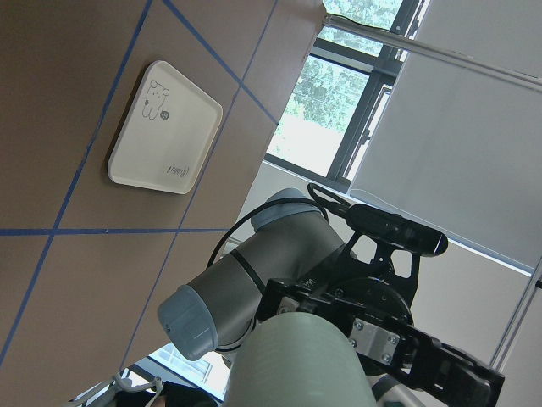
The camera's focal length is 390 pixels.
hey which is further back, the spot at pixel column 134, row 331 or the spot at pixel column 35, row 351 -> the spot at pixel column 134, row 331
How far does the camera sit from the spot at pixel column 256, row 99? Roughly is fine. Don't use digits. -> one hundred eight centimetres
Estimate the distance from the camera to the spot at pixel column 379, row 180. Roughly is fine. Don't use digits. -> two hundred thirty-seven centimetres
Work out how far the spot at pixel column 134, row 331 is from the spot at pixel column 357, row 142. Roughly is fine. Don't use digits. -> one hundred ninety-eight centimetres
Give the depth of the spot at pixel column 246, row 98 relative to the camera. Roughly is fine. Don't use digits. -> one hundred three centimetres
